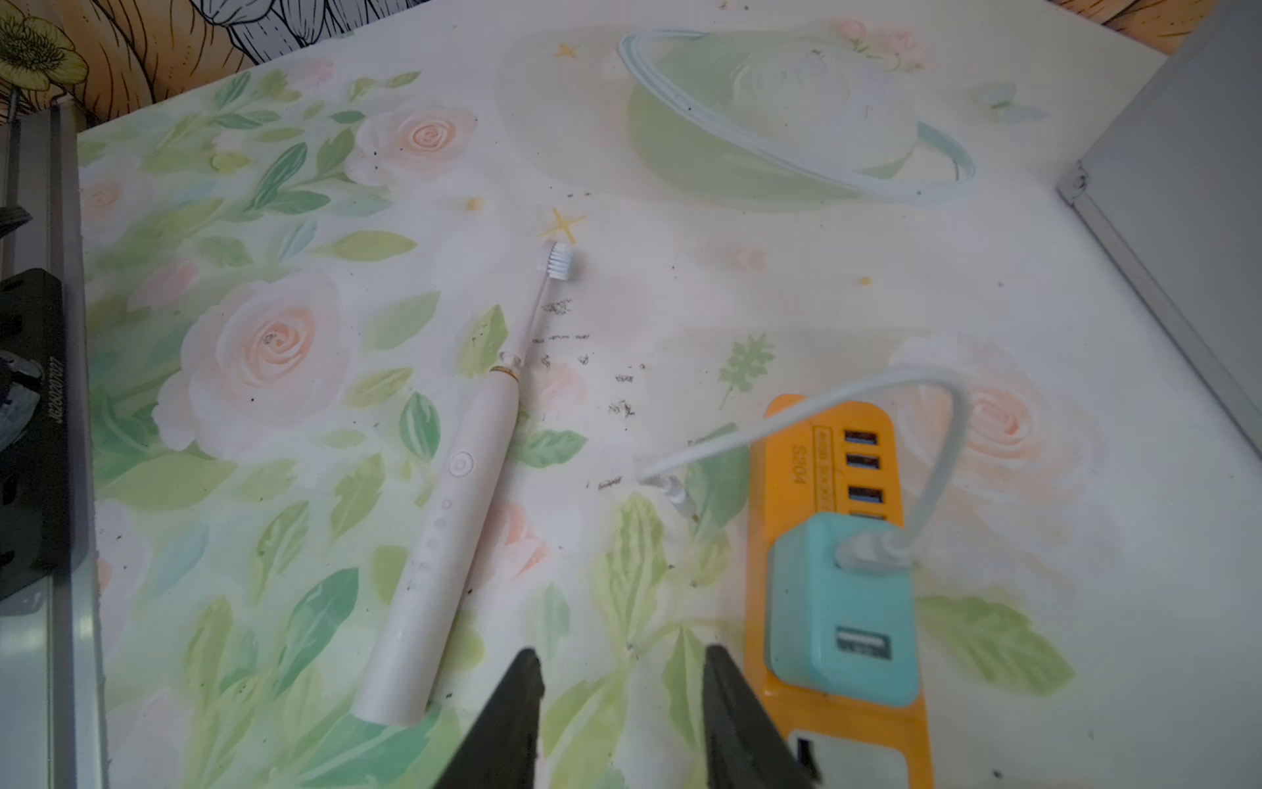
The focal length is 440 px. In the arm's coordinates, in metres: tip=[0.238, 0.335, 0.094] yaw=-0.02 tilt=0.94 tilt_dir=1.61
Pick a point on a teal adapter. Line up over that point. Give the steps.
Teal adapter: pixel (839, 615)
Going straight down, the gripper lands at: (639, 660)
Error right in the image: about 0.051 m
Error up in the image: about 0.011 m
Image right, in the arm's axes = (cos(yaw), sin(yaw)) = (cos(-0.02), sin(-0.02)) = (1.000, -0.020)
Image up, in the arm's axes = (-sin(yaw), cos(yaw)) = (0.020, 1.000)
Move = error right * image right + error up * image up = 0.051 * (1.000, -0.020) + 0.011 * (0.020, 1.000) = (0.051, 0.010) m
New position = tip + move = (0.238, 0.335) + (0.051, 0.010) = (0.289, 0.345) m
Distance to move = sqrt(0.051^2 + 0.010^2) = 0.052 m
Lined up before the move (within 0.02 m)? 0.052 >= 0.02, so no
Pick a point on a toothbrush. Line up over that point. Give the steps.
Toothbrush: pixel (401, 672)
Going straight down, the gripper lands at: (639, 660)
Error right in the image: about -0.085 m
Error up in the image: about -0.004 m
Image right, in the arm's axes = (cos(yaw), sin(yaw)) = (cos(-0.02), sin(-0.02)) = (1.000, -0.020)
Image up, in the arm's axes = (-sin(yaw), cos(yaw)) = (0.020, 1.000)
Move = error right * image right + error up * image up = -0.085 * (1.000, -0.020) + (-0.004) * (0.020, 1.000) = (-0.085, -0.002) m
New position = tip + move = (0.238, 0.335) + (-0.085, -0.002) = (0.153, 0.333) m
Distance to move = sqrt((-0.085)^2 + (-0.002)^2) = 0.085 m
Lined up before the move (within 0.02 m)? 0.085 >= 0.02, so no
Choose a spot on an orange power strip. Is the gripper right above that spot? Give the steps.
Orange power strip: pixel (804, 472)
Going straight down, the gripper lands at: (639, 660)
Error right in the image: about 0.063 m
Error up in the image: about 0.059 m
Image right, in the arm's axes = (cos(yaw), sin(yaw)) = (cos(-0.02), sin(-0.02)) = (1.000, -0.020)
Image up, in the arm's axes = (-sin(yaw), cos(yaw)) = (0.020, 1.000)
Move = error right * image right + error up * image up = 0.063 * (1.000, -0.020) + 0.059 * (0.020, 1.000) = (0.064, 0.058) m
New position = tip + move = (0.238, 0.335) + (0.064, 0.058) = (0.302, 0.393) m
Distance to move = sqrt(0.064^2 + 0.058^2) = 0.086 m
Lined up (within 0.02 m)? 0.086 >= 0.02, so no
